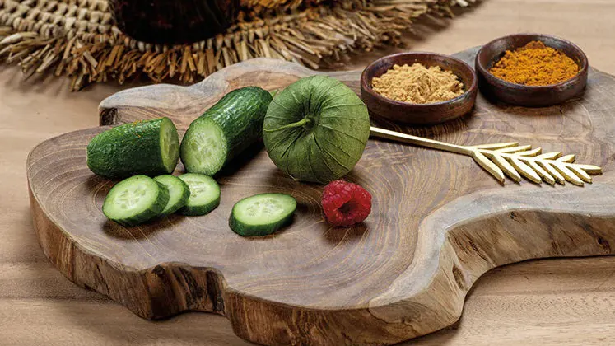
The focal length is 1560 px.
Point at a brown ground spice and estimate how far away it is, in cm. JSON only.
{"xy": [418, 84], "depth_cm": 78.1}
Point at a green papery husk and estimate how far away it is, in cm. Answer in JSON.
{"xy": [319, 135], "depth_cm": 72.6}
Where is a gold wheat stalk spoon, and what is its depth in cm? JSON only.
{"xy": [507, 160], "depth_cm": 74.9}
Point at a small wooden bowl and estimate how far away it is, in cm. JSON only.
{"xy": [419, 109], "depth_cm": 76.8}
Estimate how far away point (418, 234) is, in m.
0.707
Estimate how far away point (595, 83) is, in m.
0.806
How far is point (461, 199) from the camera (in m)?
0.728
